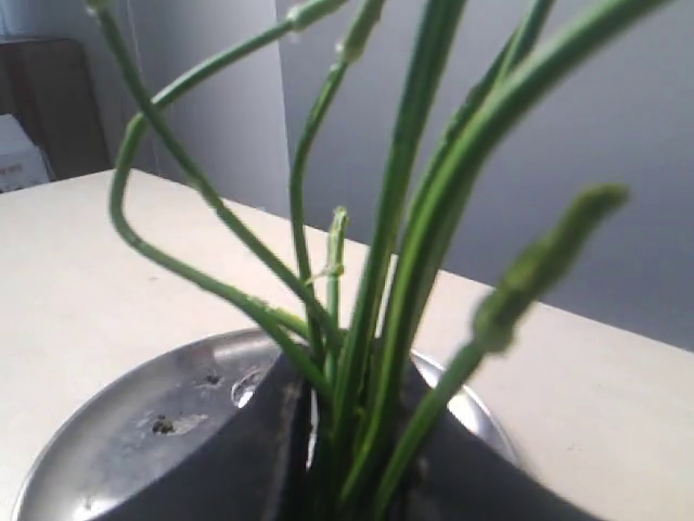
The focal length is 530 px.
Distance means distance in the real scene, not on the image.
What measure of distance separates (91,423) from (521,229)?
1.603ft

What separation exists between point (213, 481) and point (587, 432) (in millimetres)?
324

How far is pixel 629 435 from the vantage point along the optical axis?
0.328m

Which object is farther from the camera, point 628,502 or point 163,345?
point 163,345

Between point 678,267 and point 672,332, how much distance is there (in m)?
0.072

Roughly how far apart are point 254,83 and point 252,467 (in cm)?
90.3

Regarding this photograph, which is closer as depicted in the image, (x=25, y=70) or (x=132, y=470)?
(x=132, y=470)

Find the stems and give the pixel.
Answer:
(398, 340)

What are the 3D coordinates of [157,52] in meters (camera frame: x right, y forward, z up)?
(-0.368, 1.054, 0.364)

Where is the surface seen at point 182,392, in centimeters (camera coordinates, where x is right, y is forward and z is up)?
(-11.1, 36.5, -10.4)

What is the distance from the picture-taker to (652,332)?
575 millimetres

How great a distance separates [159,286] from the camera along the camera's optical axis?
1.695 ft

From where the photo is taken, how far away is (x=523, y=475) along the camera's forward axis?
0.071 m

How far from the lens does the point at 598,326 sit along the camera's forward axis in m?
0.443

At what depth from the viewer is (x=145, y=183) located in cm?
82.9

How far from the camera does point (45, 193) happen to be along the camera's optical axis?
0.782 meters

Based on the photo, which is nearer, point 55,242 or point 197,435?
point 197,435

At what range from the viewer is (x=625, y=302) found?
585 mm
